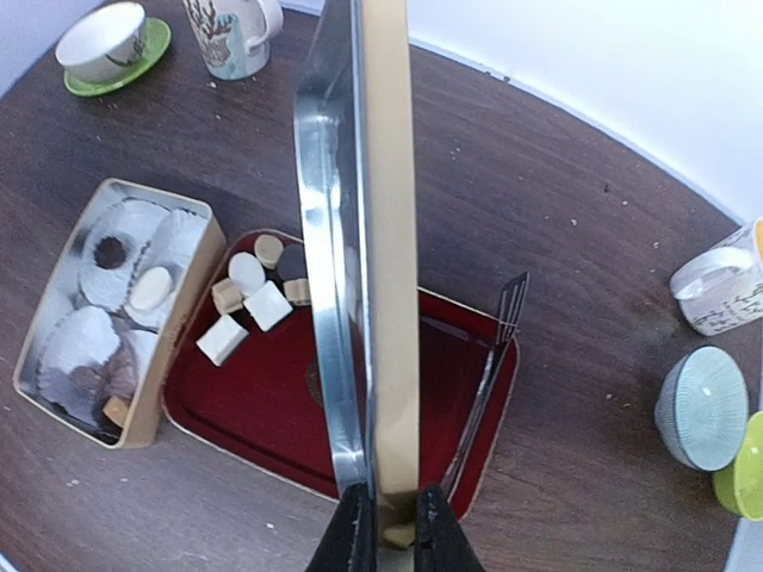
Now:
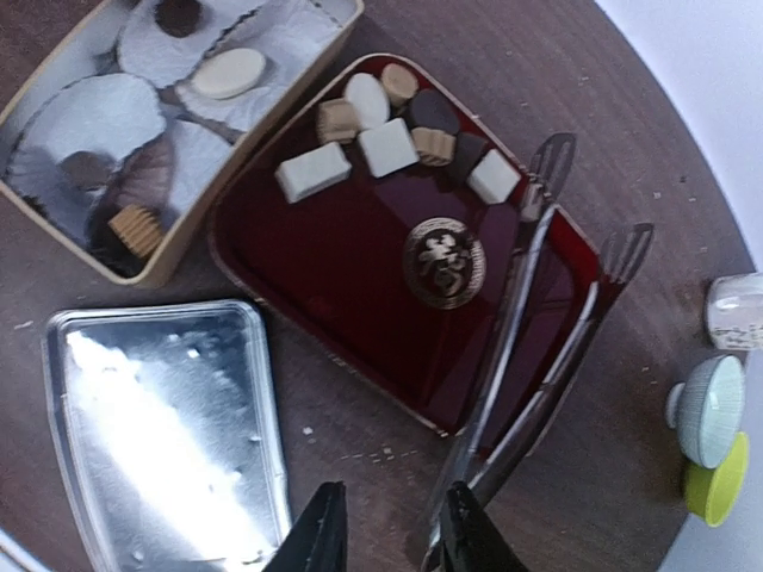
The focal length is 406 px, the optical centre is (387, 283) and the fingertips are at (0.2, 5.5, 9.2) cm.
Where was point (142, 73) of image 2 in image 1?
[101, 302]
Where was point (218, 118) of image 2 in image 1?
[153, 323]
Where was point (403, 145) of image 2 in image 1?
[278, 301]
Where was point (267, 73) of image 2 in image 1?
[174, 280]
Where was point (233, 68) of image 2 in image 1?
[151, 285]
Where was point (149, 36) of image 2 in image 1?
[98, 273]
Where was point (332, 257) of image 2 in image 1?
[253, 399]
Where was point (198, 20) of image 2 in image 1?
[123, 254]
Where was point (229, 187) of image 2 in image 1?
[170, 367]
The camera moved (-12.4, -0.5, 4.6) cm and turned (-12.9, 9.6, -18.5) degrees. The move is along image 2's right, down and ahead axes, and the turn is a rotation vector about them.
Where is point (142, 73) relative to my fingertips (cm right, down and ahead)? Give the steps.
In image 1: (101, 302)
Lens distortion: too large to triangulate
Depth by eye ≈ 17.8 cm
Right of the camera ≈ -13.8 cm
Down from the camera ≈ -11.8 cm
Offset = (right, down, depth) - fingertips = (-13.8, -11.8, 17.8) - (0.2, 5.5, 9.2) = (-14.0, -17.3, 8.6) cm
Between the fingers? no
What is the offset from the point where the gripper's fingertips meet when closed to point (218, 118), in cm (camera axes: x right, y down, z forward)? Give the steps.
In image 1: (153, 323)
Lens distortion: too large to triangulate
Depth by eye ≈ 18.8 cm
Right of the camera ≈ -8.9 cm
Down from the camera ≈ -8.6 cm
Offset = (right, down, depth) - fingertips = (-8.9, -8.6, 18.8) - (0.2, 5.5, 9.2) = (-9.1, -14.1, 9.6) cm
Between the fingers? no
